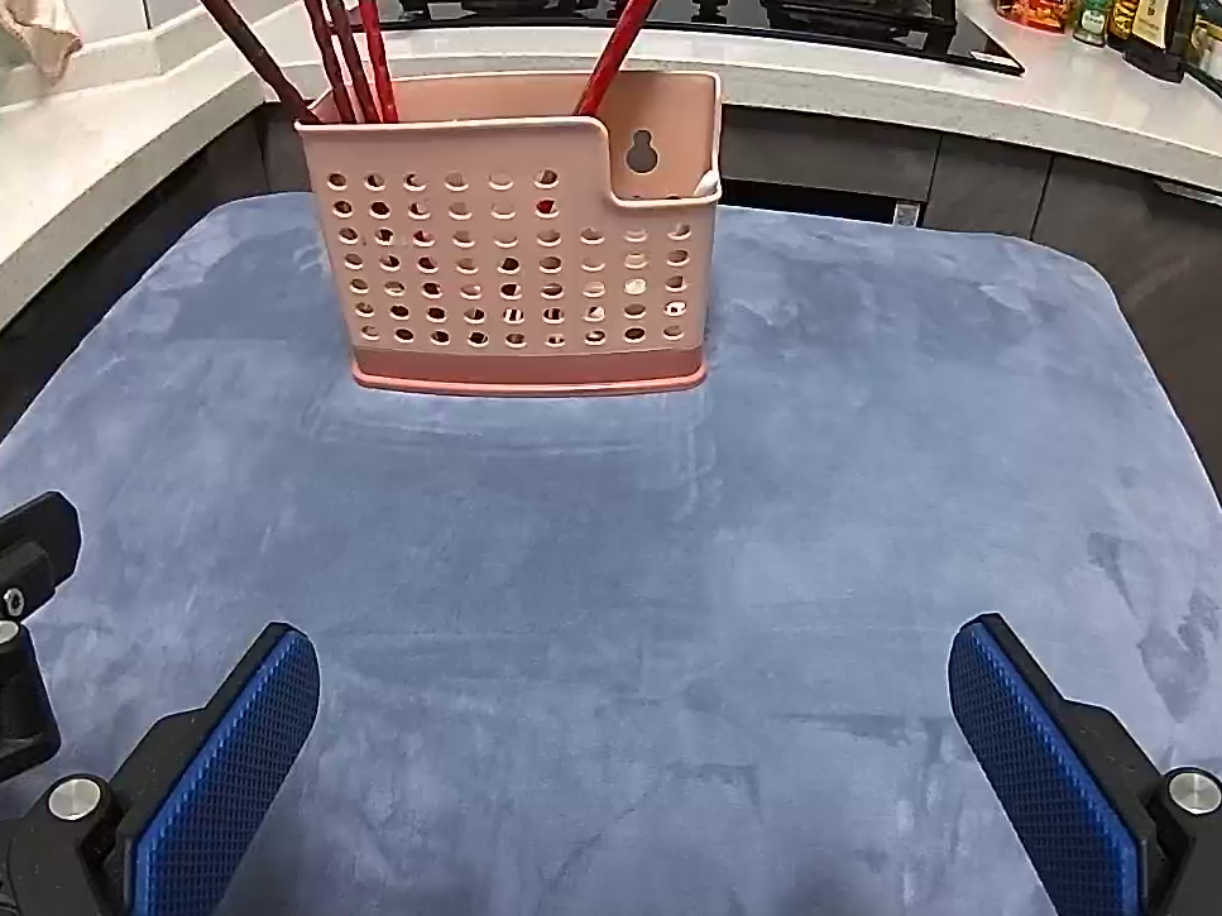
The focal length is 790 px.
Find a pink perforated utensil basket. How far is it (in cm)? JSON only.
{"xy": [514, 245], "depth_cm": 33.7}
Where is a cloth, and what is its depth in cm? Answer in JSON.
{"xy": [633, 878], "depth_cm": 22.4}
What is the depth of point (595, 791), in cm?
24.7
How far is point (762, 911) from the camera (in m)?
0.214
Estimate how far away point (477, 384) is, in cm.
39.1
